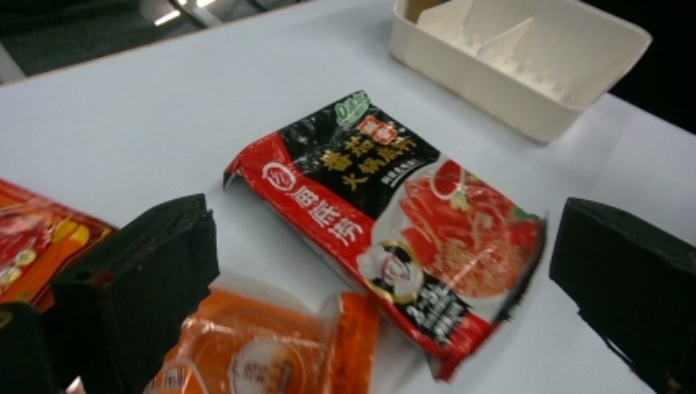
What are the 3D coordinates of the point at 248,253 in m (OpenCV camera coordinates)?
(-0.065, 0.037, 0.232)

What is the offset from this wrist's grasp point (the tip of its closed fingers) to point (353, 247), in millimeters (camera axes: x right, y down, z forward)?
(-6, 22, 102)

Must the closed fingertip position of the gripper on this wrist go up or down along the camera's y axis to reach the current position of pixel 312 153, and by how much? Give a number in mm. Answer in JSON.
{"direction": "up", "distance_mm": 41}

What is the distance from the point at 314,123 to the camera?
28.4 centimetres

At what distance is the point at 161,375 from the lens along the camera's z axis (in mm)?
163

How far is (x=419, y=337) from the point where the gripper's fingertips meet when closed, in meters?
0.099

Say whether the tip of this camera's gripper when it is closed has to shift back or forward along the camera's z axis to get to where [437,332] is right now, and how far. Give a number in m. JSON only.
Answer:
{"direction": "forward", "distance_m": 0.072}

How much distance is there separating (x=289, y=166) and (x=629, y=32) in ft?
1.222

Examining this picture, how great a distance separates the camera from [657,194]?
0.344 m

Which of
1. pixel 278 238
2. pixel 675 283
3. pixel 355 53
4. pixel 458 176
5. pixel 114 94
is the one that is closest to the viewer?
pixel 675 283

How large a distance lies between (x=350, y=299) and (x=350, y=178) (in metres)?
0.091

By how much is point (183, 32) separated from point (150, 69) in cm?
143.3

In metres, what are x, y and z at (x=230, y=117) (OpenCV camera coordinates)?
(-0.103, -0.070, 0.312)

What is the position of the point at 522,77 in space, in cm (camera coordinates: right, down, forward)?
(21.5, -14.7, 43.7)

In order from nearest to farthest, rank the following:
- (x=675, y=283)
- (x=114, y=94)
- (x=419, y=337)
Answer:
(x=675, y=283)
(x=419, y=337)
(x=114, y=94)

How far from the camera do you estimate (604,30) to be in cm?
37.3

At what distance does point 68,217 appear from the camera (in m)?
0.213

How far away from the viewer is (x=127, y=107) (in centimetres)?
29.8

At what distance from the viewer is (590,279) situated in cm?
7.6

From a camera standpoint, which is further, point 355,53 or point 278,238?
point 355,53

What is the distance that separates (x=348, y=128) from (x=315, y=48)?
164mm

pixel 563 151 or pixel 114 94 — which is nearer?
pixel 114 94

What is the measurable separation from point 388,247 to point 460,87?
0.240 metres

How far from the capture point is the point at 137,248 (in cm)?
6.4

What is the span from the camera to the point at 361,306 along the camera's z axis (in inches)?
7.88

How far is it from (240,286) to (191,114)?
0.170 meters

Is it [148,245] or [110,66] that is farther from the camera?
[110,66]
